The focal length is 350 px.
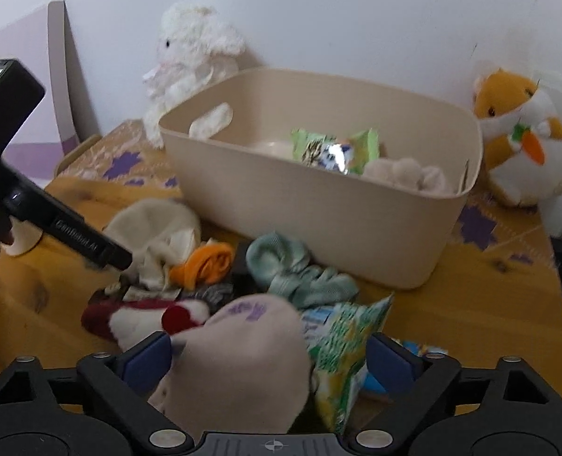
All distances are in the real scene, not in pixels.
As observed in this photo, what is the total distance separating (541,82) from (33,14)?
82.4 centimetres

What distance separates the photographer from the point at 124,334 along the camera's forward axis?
0.21m

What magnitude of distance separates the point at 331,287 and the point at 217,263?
9.0 cm

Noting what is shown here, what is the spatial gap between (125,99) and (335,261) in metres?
0.54

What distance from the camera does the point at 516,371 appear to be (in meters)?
0.07

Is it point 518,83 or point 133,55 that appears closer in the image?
point 518,83

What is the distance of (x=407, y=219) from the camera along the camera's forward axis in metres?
0.23

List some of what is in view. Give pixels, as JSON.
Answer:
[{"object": "pink cloth", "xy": [238, 349]}]

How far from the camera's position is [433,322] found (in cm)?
26.8

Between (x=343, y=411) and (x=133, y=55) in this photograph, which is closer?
(x=343, y=411)

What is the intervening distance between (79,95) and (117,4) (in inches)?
9.30

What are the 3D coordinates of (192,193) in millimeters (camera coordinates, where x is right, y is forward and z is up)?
(-82, 330, 33)

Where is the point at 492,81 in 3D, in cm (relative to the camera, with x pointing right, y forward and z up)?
(24.5, 34.0, 17.7)

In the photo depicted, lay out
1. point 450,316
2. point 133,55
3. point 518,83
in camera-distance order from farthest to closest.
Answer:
point 133,55
point 518,83
point 450,316

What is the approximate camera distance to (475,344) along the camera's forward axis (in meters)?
0.25

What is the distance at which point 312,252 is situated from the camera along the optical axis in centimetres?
31.4

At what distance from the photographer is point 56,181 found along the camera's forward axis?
49.0cm

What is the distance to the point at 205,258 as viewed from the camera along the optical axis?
273 mm
